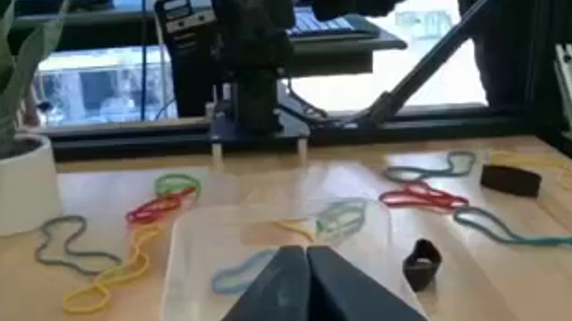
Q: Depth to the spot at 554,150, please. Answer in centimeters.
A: Maybe 74.0 cm.
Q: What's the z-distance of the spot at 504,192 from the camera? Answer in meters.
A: Around 0.621 m.
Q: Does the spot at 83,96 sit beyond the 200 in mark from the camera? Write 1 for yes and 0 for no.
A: 0
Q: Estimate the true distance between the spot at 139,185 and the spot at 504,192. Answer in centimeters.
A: They're about 39.3 cm apart.
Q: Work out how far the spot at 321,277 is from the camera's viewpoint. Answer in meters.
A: 0.093 m from the camera.
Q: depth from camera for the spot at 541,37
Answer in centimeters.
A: The depth is 75.0 cm.
